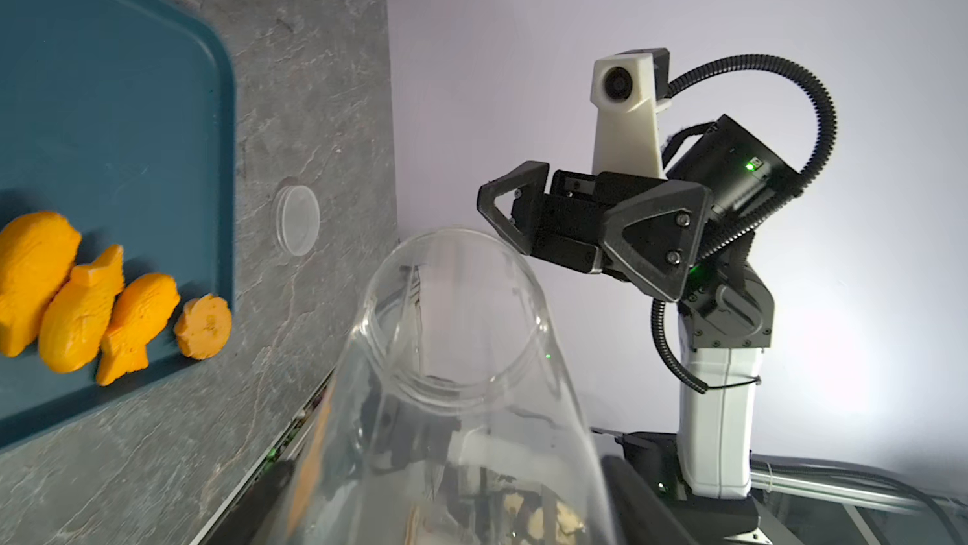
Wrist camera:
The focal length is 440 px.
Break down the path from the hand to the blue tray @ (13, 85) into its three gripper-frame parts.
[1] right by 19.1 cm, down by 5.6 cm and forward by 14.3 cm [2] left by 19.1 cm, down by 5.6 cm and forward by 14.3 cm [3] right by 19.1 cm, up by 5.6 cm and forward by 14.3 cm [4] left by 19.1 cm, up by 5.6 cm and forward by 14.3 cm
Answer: 4
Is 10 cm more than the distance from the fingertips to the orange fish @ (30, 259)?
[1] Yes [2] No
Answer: 2
